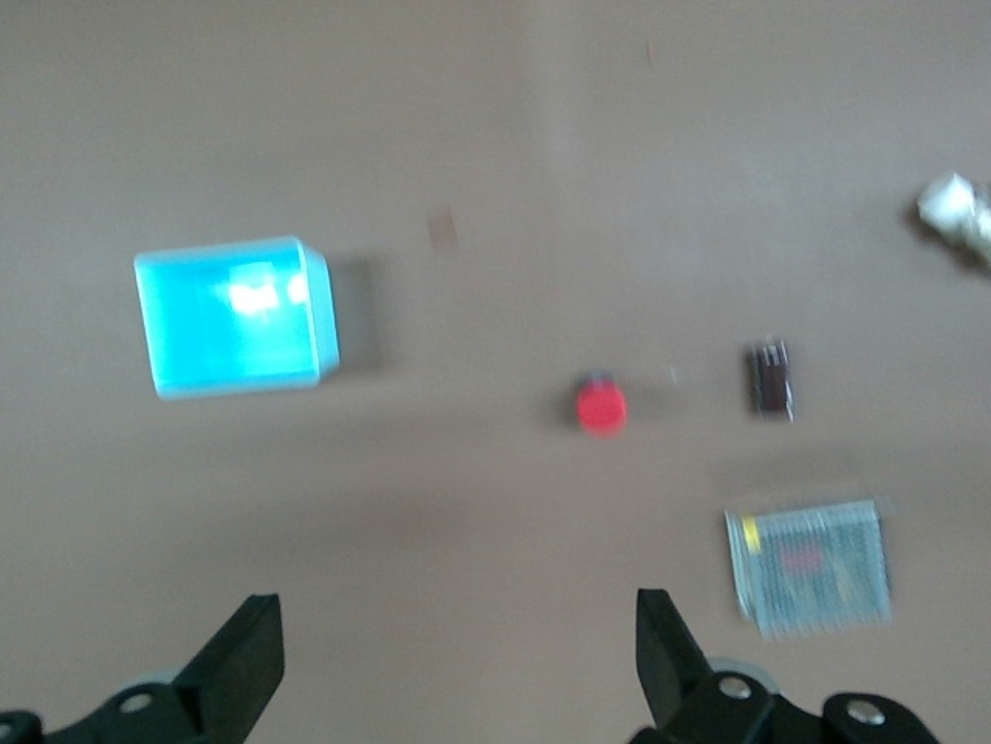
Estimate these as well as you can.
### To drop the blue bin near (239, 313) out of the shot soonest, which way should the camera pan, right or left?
Right

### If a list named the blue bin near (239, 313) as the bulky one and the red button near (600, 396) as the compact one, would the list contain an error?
No

